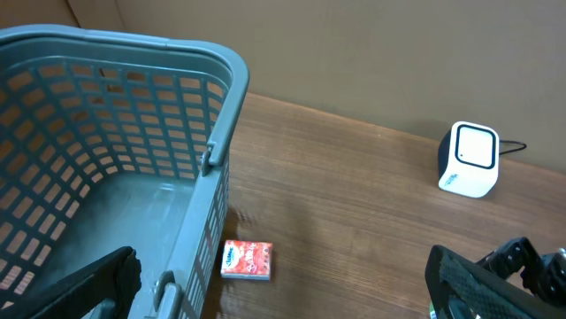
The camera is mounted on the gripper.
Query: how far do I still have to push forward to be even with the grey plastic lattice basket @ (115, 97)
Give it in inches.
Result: approx. 12.1 inches
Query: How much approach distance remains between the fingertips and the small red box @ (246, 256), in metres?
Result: approx. 0.252 metres
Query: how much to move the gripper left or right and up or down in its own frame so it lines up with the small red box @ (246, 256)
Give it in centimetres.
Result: 5.6 centimetres to the left; 24.7 centimetres down
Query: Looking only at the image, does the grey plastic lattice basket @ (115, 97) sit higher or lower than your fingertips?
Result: higher
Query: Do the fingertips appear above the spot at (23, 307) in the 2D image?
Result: yes
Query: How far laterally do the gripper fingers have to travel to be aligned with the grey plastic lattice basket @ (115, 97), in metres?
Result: 0.225 metres to the left
